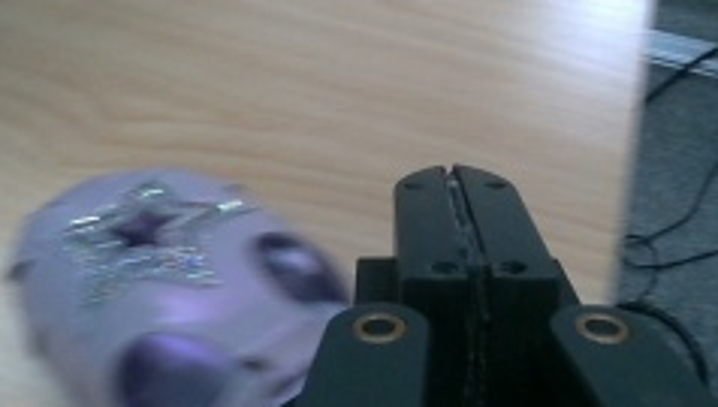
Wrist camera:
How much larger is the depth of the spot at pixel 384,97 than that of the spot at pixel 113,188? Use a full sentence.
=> The additional distance from the camera to the spot at pixel 384,97, beyond the spot at pixel 113,188, is 8.4 cm.
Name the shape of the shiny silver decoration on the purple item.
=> a star
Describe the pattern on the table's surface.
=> light wood grain
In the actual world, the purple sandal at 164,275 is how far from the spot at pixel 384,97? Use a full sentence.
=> In the real scene, the purple sandal at 164,275 and the spot at pixel 384,97 are separated by 13.3 cm, point to point.
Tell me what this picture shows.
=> A black gripper points over a light wooden table beside a purple, shoe-like item with a glittery silver star, with dark cables on a grey floor to the right.
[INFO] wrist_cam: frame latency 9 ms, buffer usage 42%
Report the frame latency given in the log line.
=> The frame latency is 9 ms.
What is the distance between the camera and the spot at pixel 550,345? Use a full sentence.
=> The spot at pixel 550,345 is at a depth of 7.1 cm.
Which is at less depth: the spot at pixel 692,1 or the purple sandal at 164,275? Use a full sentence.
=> Of the spot at pixel 692,1 and the purple sandal at 164,275, the one in front from the camera's view is the purple sandal at 164,275.
